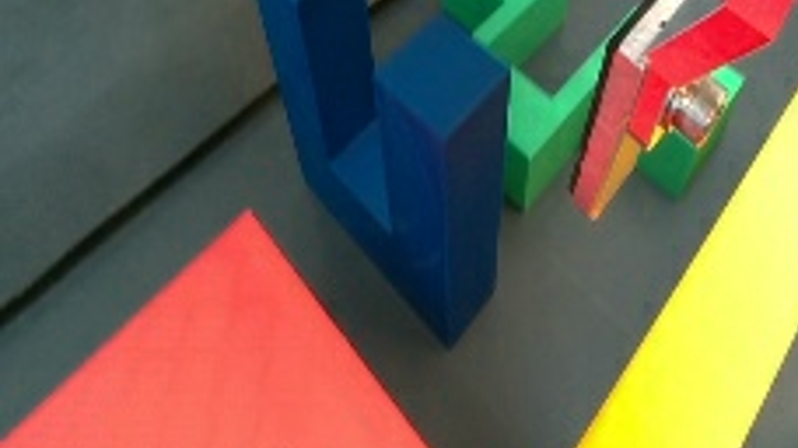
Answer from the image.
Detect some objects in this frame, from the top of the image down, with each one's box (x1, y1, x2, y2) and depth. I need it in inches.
- red block: [630, 7, 770, 147], 3.7 in
- red block: [574, 49, 644, 214], 4.3 in

